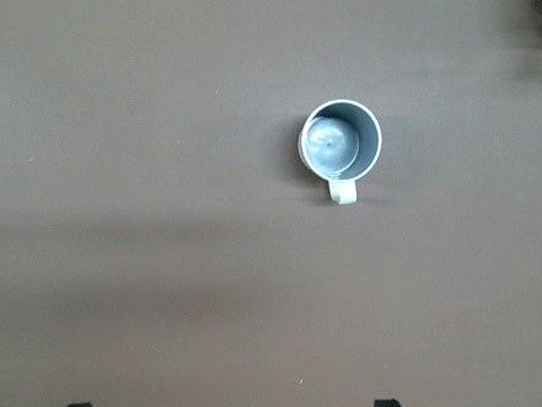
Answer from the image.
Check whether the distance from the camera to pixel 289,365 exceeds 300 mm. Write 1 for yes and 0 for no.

1

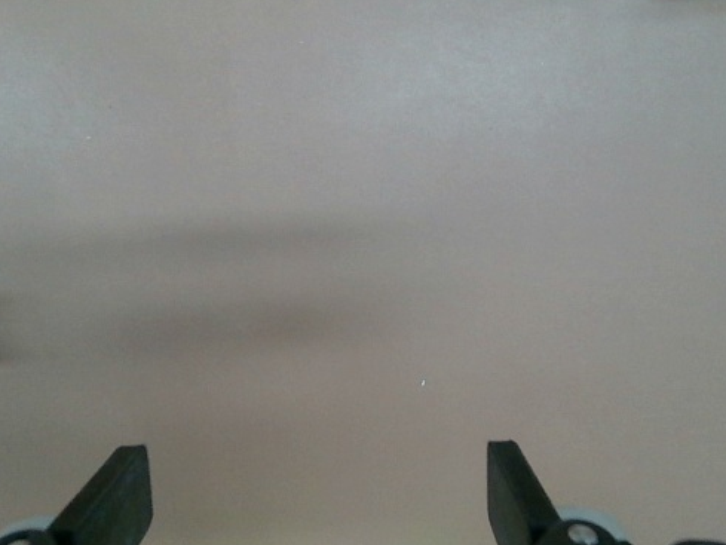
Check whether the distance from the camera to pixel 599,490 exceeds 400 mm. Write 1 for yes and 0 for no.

1

